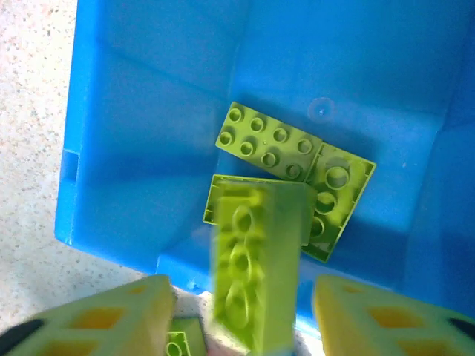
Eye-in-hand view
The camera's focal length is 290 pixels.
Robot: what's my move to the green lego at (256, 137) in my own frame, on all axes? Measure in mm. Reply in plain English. 9 millimeters to the right, 15 millimeters up and 109 millimeters forward from the fingertips.
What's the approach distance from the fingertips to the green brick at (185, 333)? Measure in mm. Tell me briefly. 70 millimeters.
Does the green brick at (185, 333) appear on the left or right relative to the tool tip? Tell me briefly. Confirmed: left.
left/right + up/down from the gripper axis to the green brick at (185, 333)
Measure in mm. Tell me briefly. Shift 40 millimeters to the left and 119 millimeters down.
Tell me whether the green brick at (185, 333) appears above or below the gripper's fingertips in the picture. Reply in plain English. The green brick at (185, 333) appears below the gripper's fingertips in the picture.
